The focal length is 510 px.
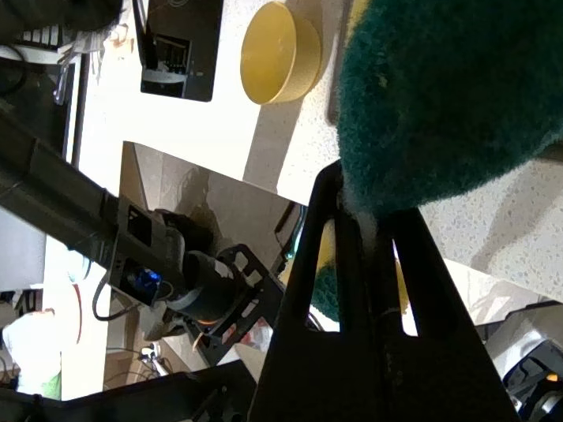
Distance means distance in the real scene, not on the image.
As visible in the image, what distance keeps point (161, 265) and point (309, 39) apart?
321mm

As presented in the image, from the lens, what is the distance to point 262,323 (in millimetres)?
698

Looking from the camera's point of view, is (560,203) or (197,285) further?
(197,285)

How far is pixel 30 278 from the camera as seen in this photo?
5.976 ft

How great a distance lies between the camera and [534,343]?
0.998 m

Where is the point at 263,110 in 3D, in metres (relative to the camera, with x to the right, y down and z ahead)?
(-0.025, -0.138, 0.701)

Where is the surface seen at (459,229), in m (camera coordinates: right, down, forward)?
(0.156, 0.016, 0.437)

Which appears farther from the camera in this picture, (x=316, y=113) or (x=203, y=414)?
(x=316, y=113)

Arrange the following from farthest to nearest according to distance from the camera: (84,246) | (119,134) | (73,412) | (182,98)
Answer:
(119,134)
(182,98)
(84,246)
(73,412)

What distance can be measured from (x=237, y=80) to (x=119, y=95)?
1.717 ft

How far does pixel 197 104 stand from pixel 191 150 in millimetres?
78

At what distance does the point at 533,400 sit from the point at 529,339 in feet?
0.409

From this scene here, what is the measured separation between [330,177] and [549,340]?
3.395ft

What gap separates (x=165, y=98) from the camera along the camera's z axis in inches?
38.26

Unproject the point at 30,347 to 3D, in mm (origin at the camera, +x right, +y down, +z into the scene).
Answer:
(-784, 428, 1637)

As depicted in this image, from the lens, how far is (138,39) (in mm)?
1054

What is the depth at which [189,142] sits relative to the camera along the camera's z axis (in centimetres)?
88.1

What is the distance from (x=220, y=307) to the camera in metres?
0.705

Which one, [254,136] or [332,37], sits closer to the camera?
[332,37]

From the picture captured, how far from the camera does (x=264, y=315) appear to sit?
699 mm

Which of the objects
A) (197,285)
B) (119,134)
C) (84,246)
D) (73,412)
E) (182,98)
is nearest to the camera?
(73,412)

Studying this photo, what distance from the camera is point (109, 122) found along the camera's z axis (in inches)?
48.86

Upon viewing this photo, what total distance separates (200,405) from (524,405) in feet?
2.988
